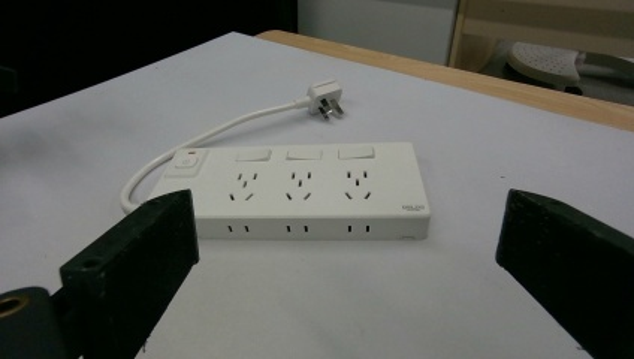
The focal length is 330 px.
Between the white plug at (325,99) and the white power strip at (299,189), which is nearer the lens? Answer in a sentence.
Between the white power strip at (299,189) and the white plug at (325,99), the one more in the foreground is the white power strip.

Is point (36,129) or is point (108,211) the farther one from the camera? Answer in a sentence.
Depth comparison of point (36,129) and point (108,211): the farther is point (36,129).

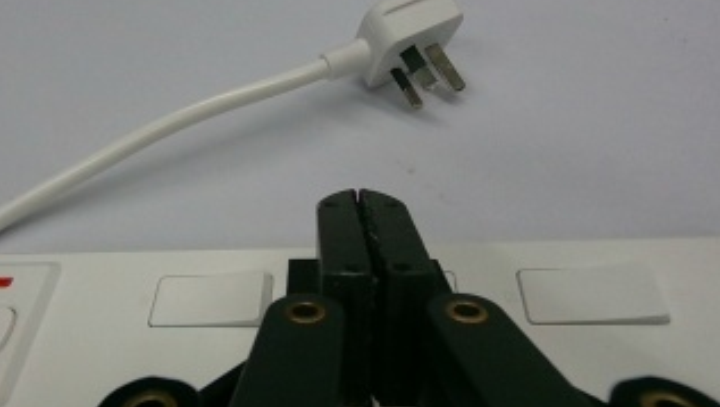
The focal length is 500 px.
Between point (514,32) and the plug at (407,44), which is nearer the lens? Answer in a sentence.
Between the plug at (407,44) and point (514,32), the one more in the foreground is the plug at (407,44).

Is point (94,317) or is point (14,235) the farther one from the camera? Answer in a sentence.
Depth comparison of point (94,317) and point (14,235): the farther is point (14,235).

